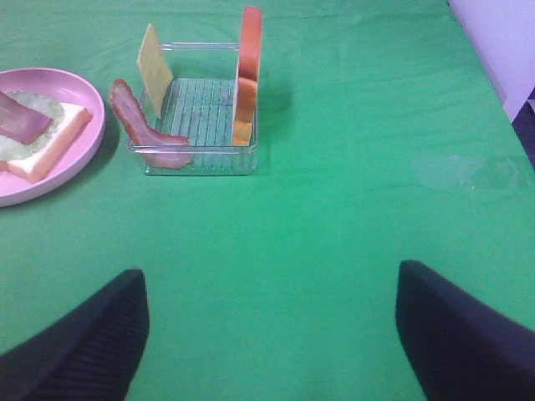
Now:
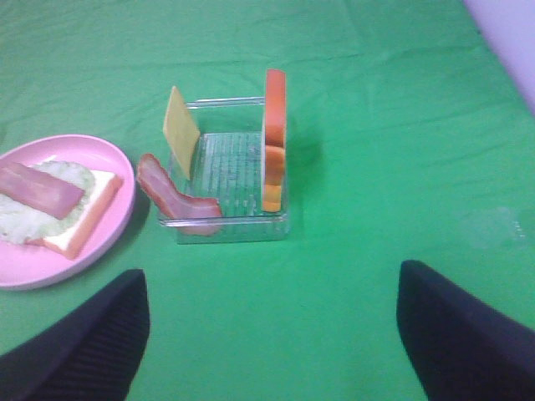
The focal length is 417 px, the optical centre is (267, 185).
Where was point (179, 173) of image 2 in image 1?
[150, 110]
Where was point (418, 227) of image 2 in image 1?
[377, 169]
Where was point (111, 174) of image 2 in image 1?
[81, 107]
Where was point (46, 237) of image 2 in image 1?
[10, 160]
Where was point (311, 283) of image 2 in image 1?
[274, 214]
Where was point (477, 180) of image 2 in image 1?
[435, 132]
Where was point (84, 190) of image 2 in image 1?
[52, 119]
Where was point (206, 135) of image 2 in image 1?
[178, 80]
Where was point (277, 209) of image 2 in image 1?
[246, 145]
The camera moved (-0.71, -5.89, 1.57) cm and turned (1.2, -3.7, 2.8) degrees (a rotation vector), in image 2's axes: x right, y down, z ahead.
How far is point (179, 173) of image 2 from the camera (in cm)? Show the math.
Match in image 1: (150, 110)
Lens distortion: small
Corrected for the turn = (150, 110) rotated by (-1.2, 3.7, -2.8) degrees = (176, 125)
Shift in y = 125 - 173 = -48 px
Pixels from centre = 125 - 185 = -60 px
Depth = (focal length * move down - pixels from centre * move ahead) / shift = (417 * (-5.89) - (-60) * 1.57) / (-48) = (-2456.13 - (-94.2)) / (-48) = -2361.93 / (-48) = 49.2 cm
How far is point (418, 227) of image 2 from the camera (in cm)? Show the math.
Match in image 1: (377, 169)
Lens distortion: small
Corrected for the turn = (377, 169) rotated by (-1.2, 3.7, -2.8) degrees = (406, 171)
Shift in y = 171 - 227 = -56 px
Pixels from centre = 171 - 185 = -14 px
Depth = (focal length * move down - pixels from centre * move ahead) / shift = (417 * (-5.89) - (-14) * 1.57) / (-56) = (-2456.13 - (-21.98)) / (-56) = -2434.15 / (-56) = 43.5 cm
